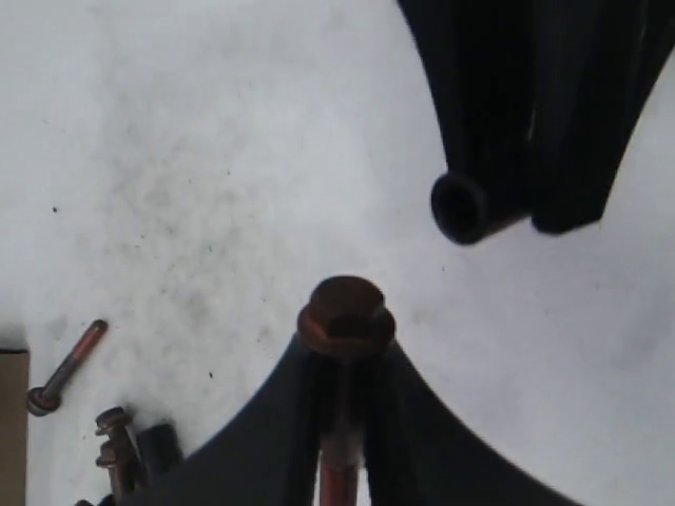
does pixel [548, 322] exceed 40cm in distance from the camera
Options: Yes | No
=> No
Tell me which of pixel [261, 275] and pixel [42, 138] sits nearer to the lens.
Options: pixel [42, 138] | pixel [261, 275]
=> pixel [261, 275]
How far is pixel [42, 138] from pixel [85, 105]?
Options: 3.4cm | 4.9cm | 2.4cm | 1.6cm
=> 4.9cm
Say the depth of pixel [90, 69].
Options: 105.8cm | 36.6cm | 179.9cm | 62.2cm
=> 36.6cm
